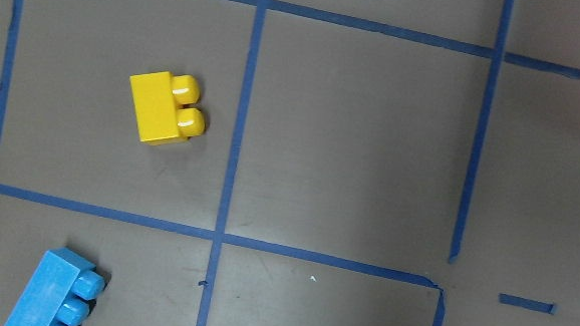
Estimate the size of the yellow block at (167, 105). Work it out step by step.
Physical span: about 6.5 cm
Opposite edges: (162, 72), (173, 142)
Apparent span = sqrt((173 - 162)^2 + (142 - 72)^2) = 71 px
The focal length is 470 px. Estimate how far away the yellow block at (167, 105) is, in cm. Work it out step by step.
Depth = focal length * physical span / apparent span = 470 * 6.5 / 71 = 43.0 cm
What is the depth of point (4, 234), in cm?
47.9
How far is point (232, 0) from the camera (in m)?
0.464
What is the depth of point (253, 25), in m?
0.466
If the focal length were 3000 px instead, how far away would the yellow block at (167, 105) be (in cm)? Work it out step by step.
Depth = focal length * physical span / apparent span = 3000 * 6.5 / 71 = 274.6 cm
